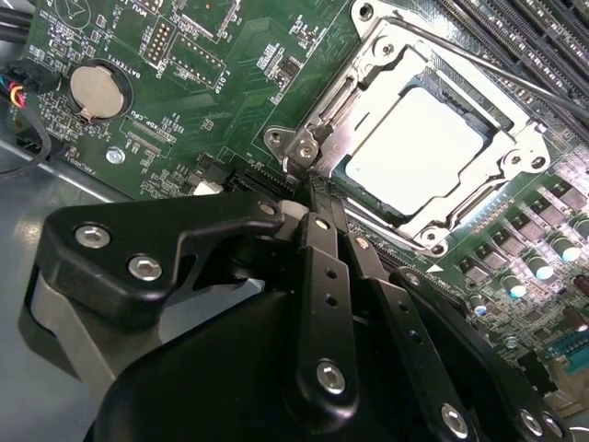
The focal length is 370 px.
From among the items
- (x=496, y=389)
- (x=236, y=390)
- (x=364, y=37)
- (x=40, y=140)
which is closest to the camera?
(x=236, y=390)

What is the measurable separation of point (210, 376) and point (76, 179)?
0.436 ft

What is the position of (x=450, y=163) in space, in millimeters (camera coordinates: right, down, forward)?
(63, -22, 145)

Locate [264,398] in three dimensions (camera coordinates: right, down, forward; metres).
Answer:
(-0.005, 0.031, 0.062)

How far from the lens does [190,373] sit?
0.199ft

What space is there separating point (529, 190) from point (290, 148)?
10.5 centimetres

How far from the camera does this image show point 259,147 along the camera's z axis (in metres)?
0.152

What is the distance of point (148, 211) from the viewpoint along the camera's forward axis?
0.085m

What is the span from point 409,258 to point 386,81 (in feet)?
0.286

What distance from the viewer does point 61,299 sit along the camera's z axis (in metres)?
0.068

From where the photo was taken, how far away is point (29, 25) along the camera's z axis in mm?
141

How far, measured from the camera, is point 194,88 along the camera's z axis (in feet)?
0.461

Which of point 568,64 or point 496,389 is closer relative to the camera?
point 496,389

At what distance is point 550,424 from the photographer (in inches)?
3.05

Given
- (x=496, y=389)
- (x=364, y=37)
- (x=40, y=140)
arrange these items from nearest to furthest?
(x=496, y=389), (x=364, y=37), (x=40, y=140)

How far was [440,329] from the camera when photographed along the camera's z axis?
100 millimetres

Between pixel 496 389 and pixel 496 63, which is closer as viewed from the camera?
pixel 496 389

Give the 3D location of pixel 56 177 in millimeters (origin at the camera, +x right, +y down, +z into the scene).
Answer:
(-100, -18, 153)

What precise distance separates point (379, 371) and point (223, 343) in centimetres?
3.5

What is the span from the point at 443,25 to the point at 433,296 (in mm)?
92

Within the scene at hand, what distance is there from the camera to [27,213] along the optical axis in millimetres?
140

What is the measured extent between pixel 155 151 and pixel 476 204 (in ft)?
0.456

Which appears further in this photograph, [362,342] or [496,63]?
[496,63]
